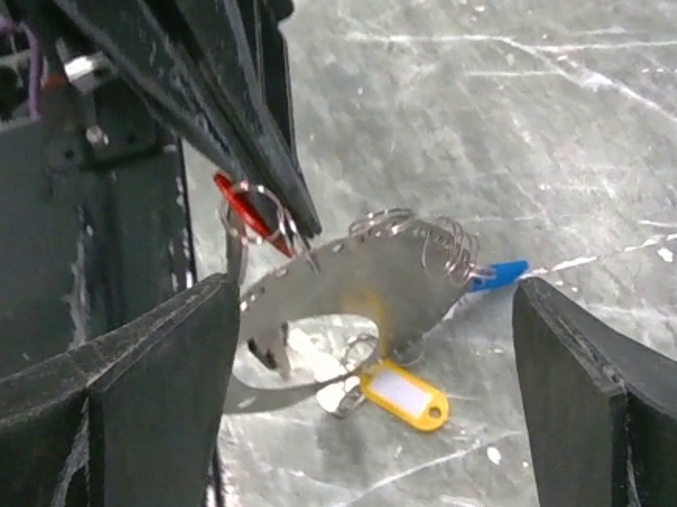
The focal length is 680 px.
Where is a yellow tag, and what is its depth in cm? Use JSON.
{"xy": [402, 394], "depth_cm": 33.8}
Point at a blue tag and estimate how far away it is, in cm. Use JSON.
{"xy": [498, 276], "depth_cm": 36.2}
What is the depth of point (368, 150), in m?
0.414
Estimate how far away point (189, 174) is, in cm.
41.7
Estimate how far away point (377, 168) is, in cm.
40.7
